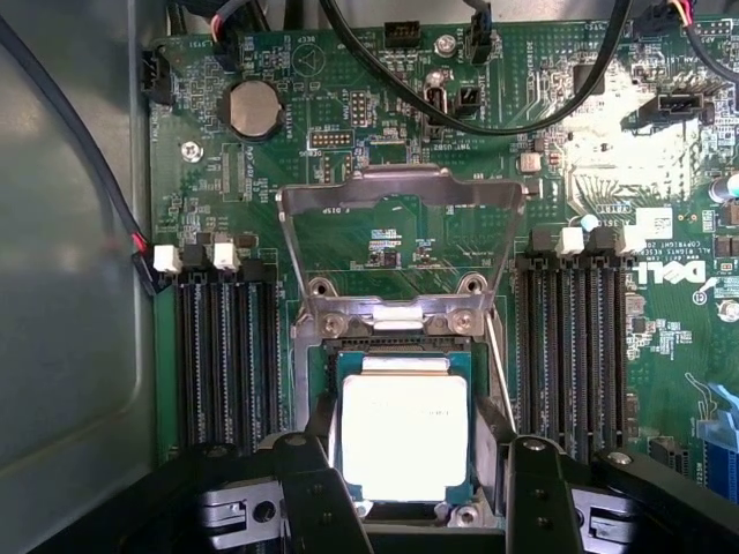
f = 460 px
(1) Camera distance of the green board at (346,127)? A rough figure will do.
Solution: 17 centimeters
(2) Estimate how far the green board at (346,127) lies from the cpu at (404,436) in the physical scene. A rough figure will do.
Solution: 11 centimeters
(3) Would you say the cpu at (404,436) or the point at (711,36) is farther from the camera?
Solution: the point at (711,36)
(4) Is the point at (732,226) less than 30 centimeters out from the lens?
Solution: yes
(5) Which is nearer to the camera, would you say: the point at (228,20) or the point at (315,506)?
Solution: the point at (315,506)
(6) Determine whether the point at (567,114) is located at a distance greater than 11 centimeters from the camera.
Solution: yes
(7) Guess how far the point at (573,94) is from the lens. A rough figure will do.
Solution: 16 centimeters
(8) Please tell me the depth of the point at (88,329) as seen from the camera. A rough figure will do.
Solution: 14 centimeters
